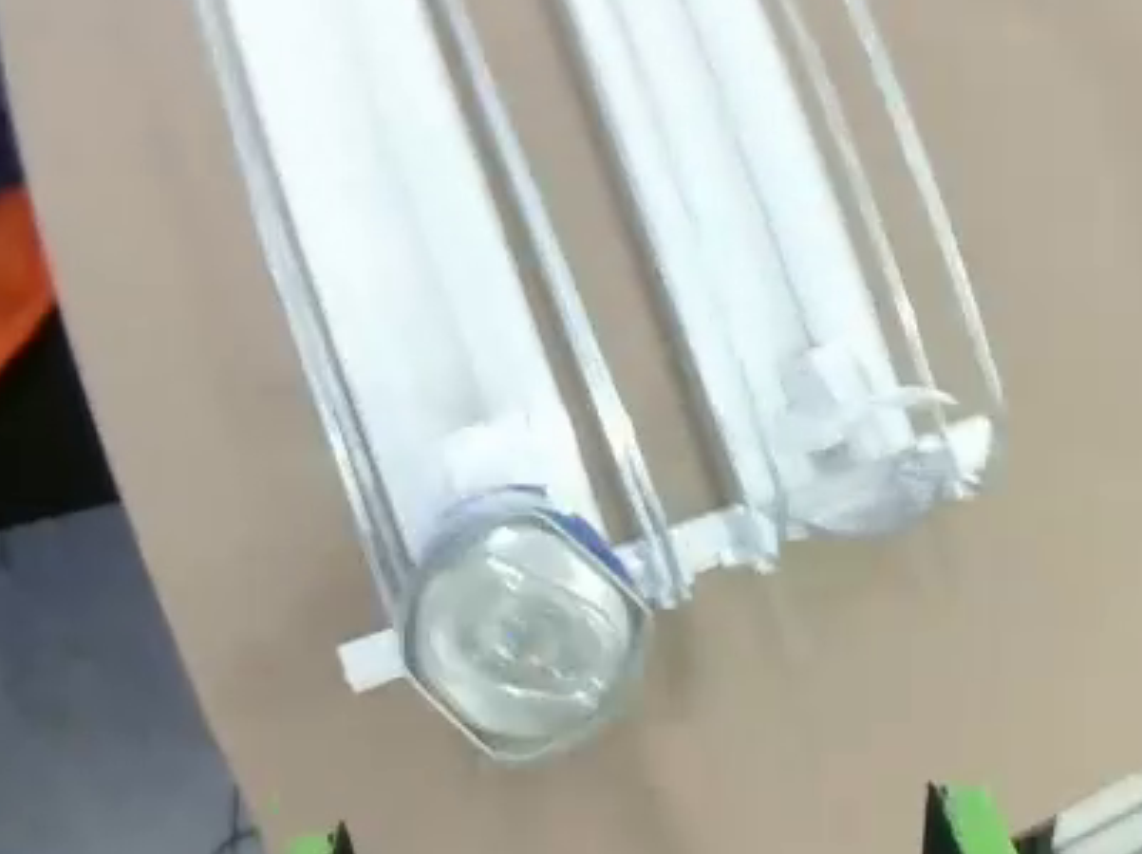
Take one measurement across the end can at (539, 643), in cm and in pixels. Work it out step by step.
Actual size ≈ 5.3 cm
Opposite edges: (433, 537), (610, 714)
Apparent size = √((610 - 433)² + (714 - 537)²) = 250 px
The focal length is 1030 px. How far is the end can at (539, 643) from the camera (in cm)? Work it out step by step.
Distance = focal length · actual size / apparent size = 1030 · 5.3 / 250 = 21.8 cm
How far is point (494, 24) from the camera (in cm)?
32.9
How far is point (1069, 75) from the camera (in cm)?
35.8
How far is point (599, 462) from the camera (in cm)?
34.9
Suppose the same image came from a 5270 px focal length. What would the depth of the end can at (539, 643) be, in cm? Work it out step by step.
Distance = focal length · actual size / apparent size = 5270 · 5.3 / 250 = 111.7 cm
